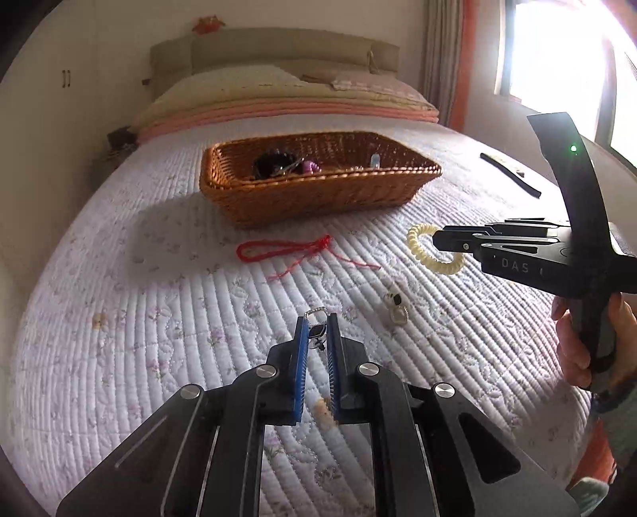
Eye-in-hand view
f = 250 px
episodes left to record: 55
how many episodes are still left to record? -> 55 episodes
Please compute the straight-line distance between the spot at (316, 330) and the surface at (509, 335). -> 17.1 centimeters.
How far are the surface at (275, 195) and the black strip at (513, 177) from each other? -> 74.3 centimeters.
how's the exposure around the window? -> The window is blown out to white by bright daylight.
For the black strip at (513, 177) and the spot at (316, 330), which is farther from the camera? -> The black strip.
How far is the surface at (154, 381) from me, looking through this camera? -> 12.5 centimeters.
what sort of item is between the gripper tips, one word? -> Keyring
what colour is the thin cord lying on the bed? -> red
